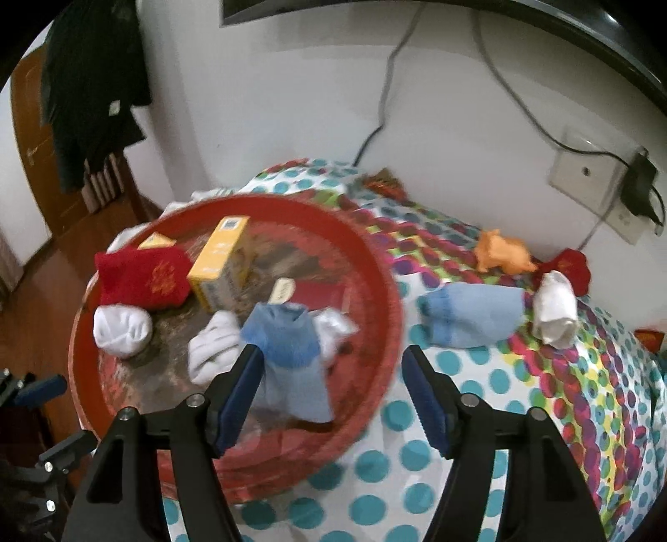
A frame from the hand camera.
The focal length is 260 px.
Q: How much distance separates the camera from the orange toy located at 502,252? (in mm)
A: Approximately 244 millimeters
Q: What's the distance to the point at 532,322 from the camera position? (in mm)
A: Approximately 221 millimeters
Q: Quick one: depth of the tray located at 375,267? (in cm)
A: Approximately 22.7 centimeters
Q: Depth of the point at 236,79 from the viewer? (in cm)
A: Approximately 40.8 centimeters
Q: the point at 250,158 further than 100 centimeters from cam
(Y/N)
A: N
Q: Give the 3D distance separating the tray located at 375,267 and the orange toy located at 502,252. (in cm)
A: Approximately 15.7 centimeters
